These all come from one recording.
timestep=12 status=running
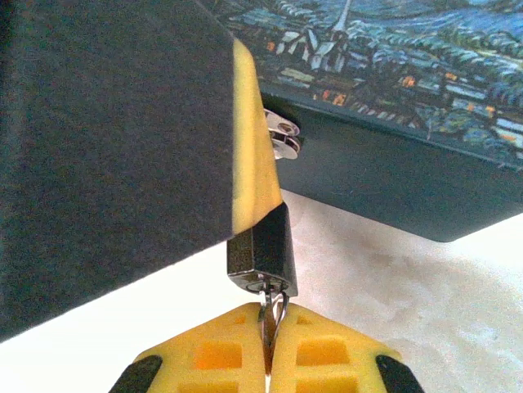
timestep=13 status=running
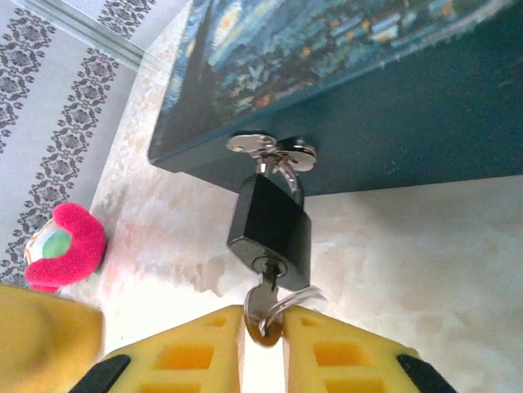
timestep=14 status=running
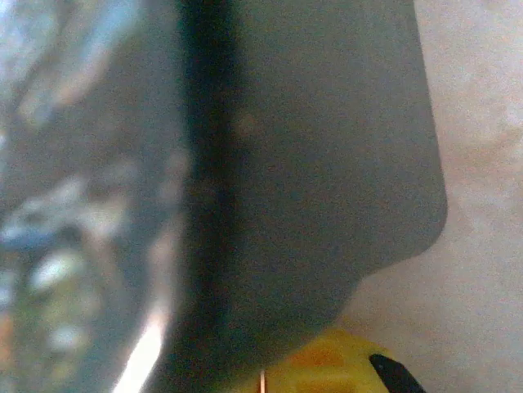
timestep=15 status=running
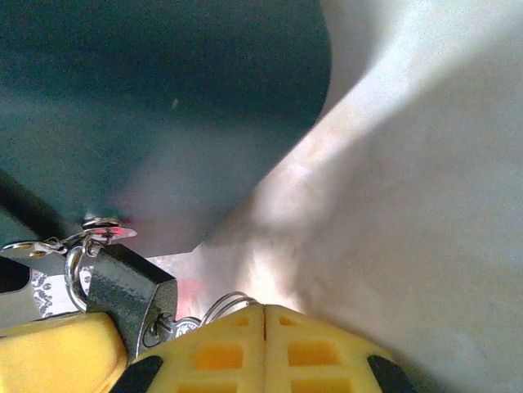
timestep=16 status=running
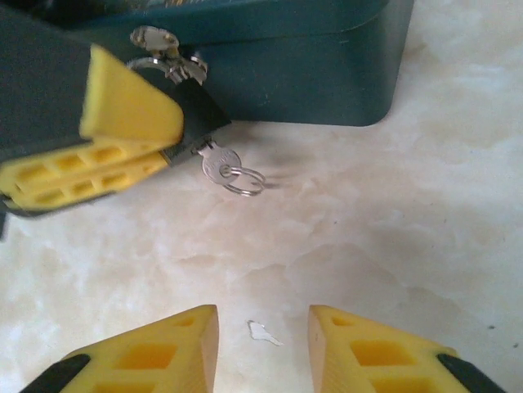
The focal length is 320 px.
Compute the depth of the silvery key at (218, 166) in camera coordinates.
It's about 0.137m away.
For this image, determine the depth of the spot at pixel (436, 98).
Around 0.147m.
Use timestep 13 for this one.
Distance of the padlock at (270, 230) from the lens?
It's 0.094m away.
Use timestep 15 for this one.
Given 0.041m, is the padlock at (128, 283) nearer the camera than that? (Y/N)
N
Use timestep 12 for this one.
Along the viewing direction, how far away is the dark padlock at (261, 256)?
The dark padlock at (261, 256) sits about 0.078m away.
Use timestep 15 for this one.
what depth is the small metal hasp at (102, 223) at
0.100m from the camera.
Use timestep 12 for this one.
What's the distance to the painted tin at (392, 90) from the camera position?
Its depth is about 0.077m.
